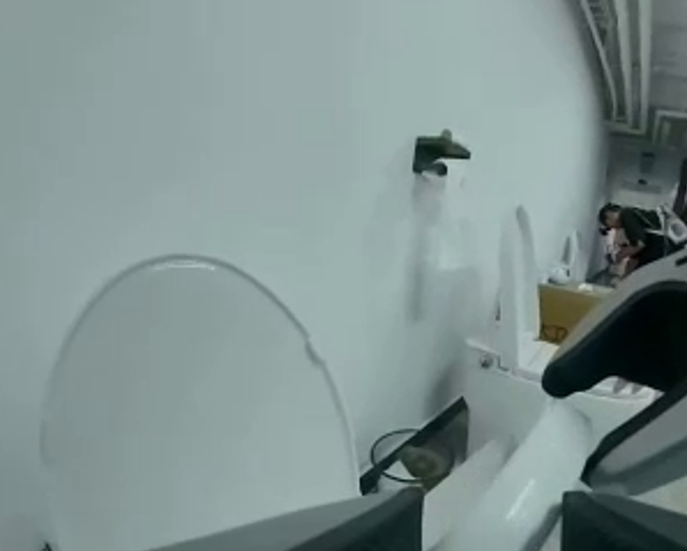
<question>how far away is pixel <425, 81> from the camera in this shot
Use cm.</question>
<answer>Maybe 94 cm.</answer>
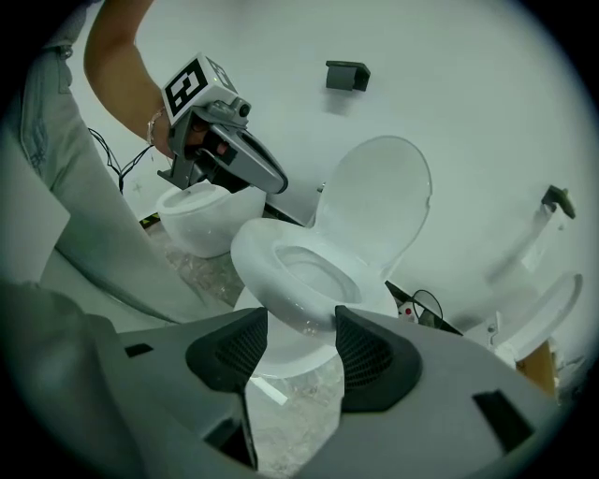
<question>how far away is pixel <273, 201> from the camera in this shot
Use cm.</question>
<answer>Maybe 116 cm.</answer>
